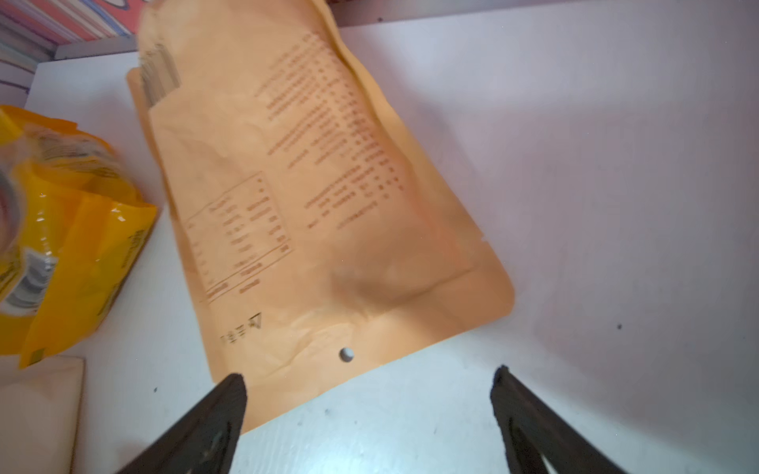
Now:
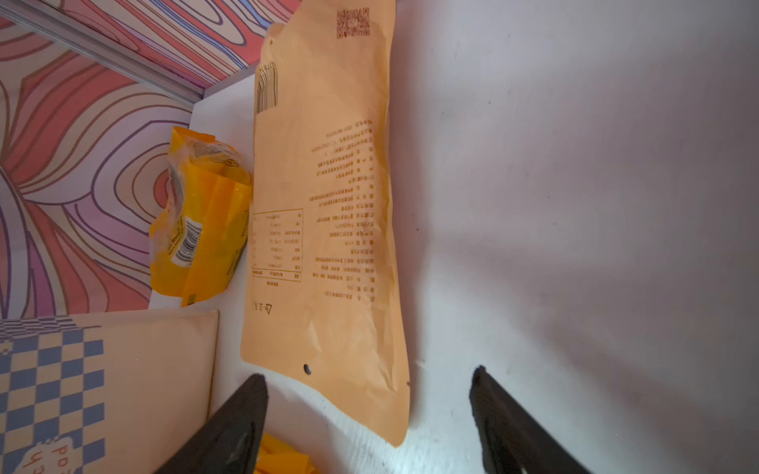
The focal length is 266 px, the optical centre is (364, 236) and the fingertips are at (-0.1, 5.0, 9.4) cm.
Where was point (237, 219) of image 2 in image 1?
[115, 248]
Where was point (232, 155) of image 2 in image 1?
[107, 159]
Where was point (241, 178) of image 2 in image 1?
[122, 195]
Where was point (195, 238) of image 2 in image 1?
[43, 277]
